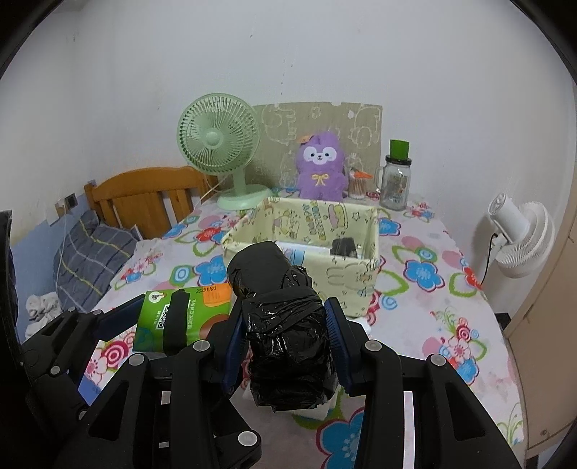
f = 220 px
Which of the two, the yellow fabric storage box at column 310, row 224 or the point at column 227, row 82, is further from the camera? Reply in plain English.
Of the two, the yellow fabric storage box at column 310, row 224 and the point at column 227, row 82, the farther is the point at column 227, row 82.
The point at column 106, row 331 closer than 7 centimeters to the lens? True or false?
false
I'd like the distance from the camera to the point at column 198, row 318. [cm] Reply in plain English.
From the viewpoint of this photo, the point at column 198, row 318 is 12.7 centimeters away.
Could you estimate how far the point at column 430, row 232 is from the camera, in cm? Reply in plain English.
Measured from the camera, the point at column 430, row 232 is 43.8 centimeters away.
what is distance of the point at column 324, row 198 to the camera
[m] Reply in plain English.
Seen from the camera, the point at column 324, row 198 lies at a depth of 0.573 meters.
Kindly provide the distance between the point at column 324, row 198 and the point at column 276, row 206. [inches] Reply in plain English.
Taking depth into account, the point at column 324, row 198 and the point at column 276, row 206 are 8.9 inches apart.
